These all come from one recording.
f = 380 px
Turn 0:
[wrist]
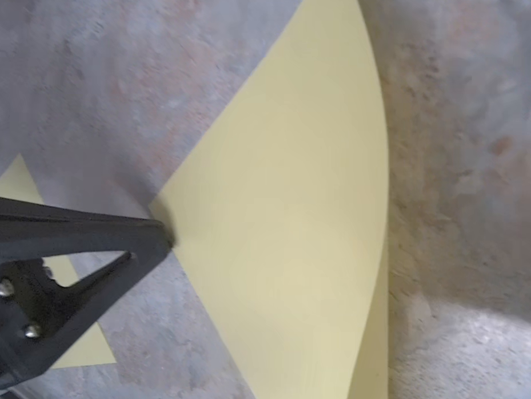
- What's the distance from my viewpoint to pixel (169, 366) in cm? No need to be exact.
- 25 centimeters
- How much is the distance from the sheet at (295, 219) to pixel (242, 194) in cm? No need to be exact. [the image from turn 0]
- 3 centimeters
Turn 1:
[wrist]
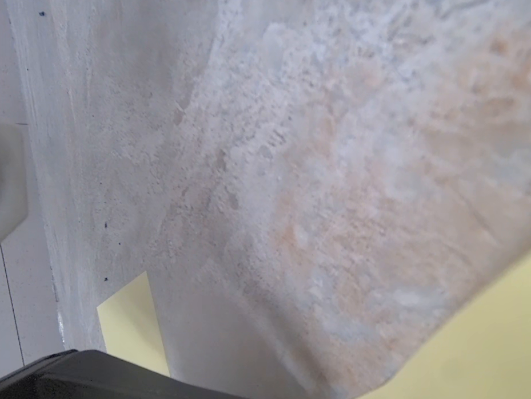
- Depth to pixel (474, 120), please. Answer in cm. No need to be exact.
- 6 centimeters
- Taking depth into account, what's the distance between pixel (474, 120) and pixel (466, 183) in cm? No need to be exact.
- 1 centimeter
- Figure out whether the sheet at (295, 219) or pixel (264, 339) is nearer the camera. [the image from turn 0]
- The sheet at (295, 219)
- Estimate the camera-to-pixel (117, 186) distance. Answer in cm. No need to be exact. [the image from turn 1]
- 24 centimeters
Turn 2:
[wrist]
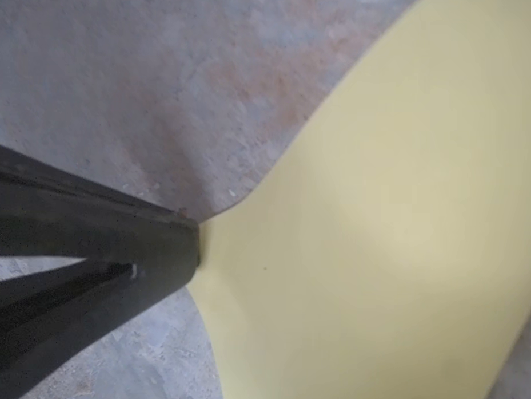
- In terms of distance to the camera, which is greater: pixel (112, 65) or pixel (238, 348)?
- Pixel (112, 65)
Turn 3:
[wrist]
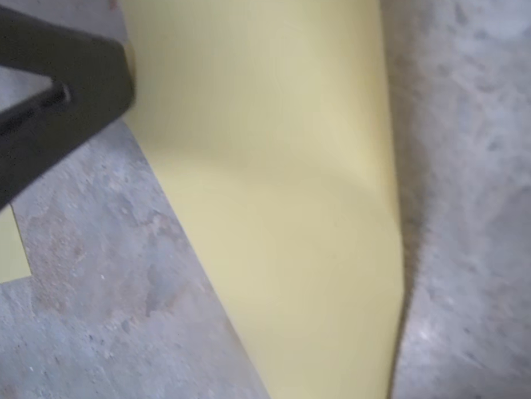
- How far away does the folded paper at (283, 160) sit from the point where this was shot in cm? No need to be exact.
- 9 centimeters
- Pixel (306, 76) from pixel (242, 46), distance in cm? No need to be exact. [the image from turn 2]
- 2 centimeters
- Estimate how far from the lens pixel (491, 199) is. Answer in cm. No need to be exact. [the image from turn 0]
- 10 centimeters
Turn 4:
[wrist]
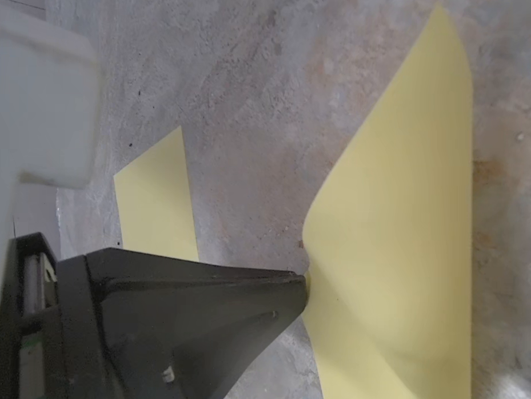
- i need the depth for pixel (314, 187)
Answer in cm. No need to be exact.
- 17 centimeters
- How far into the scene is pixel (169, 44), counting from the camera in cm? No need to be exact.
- 29 centimeters
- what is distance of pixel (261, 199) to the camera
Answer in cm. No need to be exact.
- 20 centimeters
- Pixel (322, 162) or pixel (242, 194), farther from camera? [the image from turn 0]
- Pixel (242, 194)
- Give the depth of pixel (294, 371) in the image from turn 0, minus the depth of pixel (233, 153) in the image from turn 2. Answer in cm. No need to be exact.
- 6 centimeters
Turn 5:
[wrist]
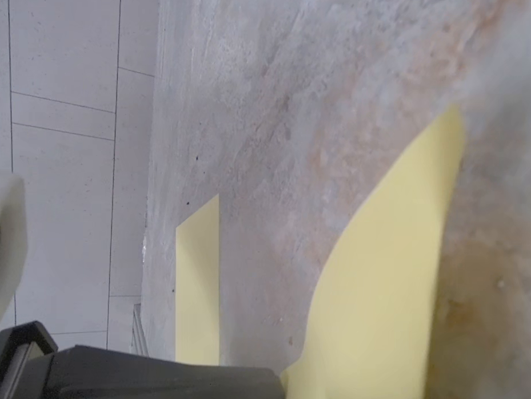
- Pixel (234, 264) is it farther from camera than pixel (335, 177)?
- Yes
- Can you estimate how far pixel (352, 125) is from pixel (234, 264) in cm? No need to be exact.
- 13 centimeters
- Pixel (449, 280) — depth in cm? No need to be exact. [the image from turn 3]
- 7 centimeters
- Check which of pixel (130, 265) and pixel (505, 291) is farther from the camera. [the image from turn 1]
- Pixel (130, 265)
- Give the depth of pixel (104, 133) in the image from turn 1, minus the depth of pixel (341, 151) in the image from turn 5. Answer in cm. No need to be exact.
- 12 centimeters
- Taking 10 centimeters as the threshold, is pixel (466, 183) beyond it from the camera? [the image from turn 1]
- No
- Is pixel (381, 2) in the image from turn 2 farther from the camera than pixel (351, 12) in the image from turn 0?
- No
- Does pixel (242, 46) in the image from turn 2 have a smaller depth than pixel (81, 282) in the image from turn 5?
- Yes
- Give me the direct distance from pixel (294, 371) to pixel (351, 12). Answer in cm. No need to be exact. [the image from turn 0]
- 14 centimeters
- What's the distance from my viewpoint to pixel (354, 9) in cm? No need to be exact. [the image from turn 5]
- 13 centimeters
